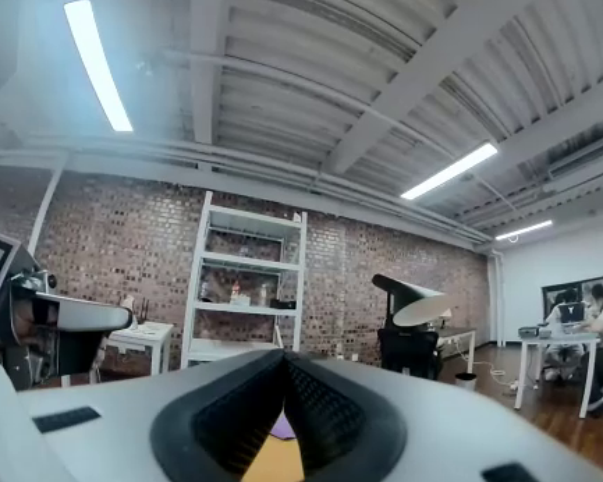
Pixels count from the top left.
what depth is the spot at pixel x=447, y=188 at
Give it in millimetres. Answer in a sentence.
Relative to the camera, the spot at pixel x=447, y=188 sits at a depth of 2922 millimetres.

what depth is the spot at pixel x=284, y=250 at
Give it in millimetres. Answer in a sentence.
Relative to the camera, the spot at pixel x=284, y=250 sits at a depth of 2536 millimetres.

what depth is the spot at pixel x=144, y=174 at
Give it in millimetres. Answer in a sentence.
Relative to the camera, the spot at pixel x=144, y=174 sits at a depth of 2111 millimetres.

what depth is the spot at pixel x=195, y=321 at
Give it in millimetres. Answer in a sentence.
Relative to the camera, the spot at pixel x=195, y=321 sits at a depth of 1990 millimetres.

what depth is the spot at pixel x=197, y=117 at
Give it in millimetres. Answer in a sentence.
Relative to the camera, the spot at pixel x=197, y=117 sits at a depth of 1607 millimetres.

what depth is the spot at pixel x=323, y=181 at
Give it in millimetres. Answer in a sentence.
Relative to the camera, the spot at pixel x=323, y=181 sits at a depth of 2563 millimetres.

